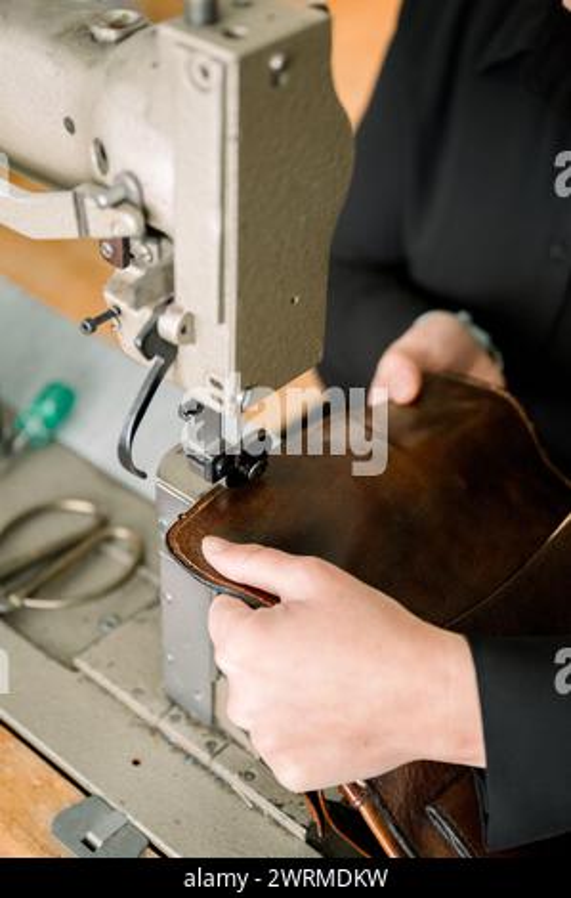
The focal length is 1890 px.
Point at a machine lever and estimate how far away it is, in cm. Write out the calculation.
Location: (148, 388)
Edges: (126, 469), (163, 306)
Size in the image = √((163 - 126)² + (469 - 306)²) = 167 px
Actual size ≈ 8.5 cm
Distance from the camera = focal length × actual size / size in the image = 1890 × 8.5 / 167 = 96.2 cm
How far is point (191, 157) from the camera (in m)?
0.88
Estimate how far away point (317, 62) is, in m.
0.87
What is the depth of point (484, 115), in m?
1.42
